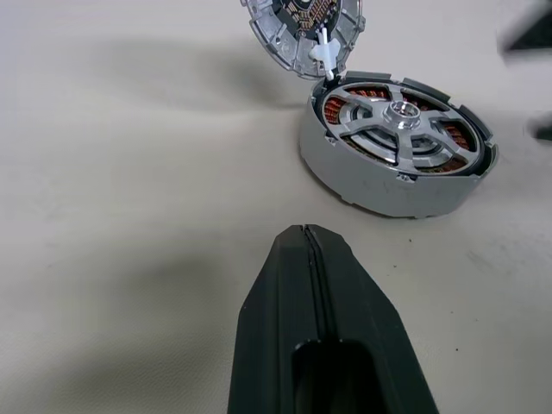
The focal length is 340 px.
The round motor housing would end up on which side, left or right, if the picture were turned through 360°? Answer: right
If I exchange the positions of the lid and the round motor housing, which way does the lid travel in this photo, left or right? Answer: right
